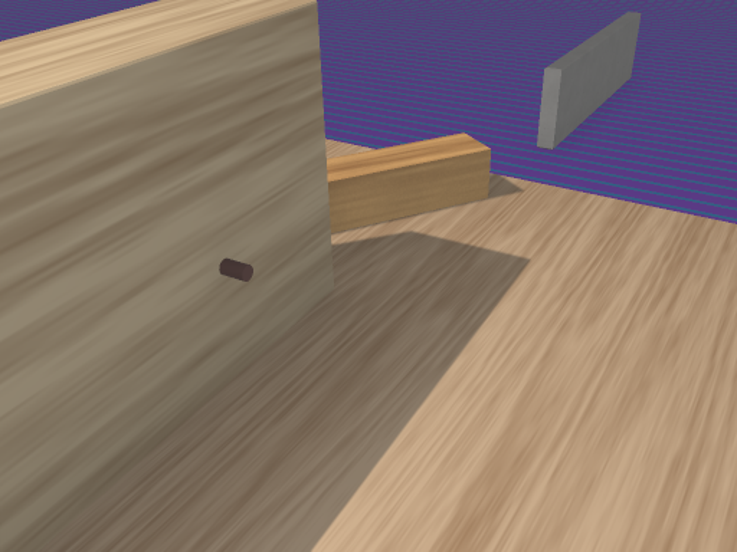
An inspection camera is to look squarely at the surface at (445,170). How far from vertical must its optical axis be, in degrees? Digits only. 90
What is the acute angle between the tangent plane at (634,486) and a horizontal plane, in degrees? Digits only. 0
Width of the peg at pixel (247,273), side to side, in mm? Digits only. 4
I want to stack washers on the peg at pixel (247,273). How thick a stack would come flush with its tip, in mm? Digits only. 7
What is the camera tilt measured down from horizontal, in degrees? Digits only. 31
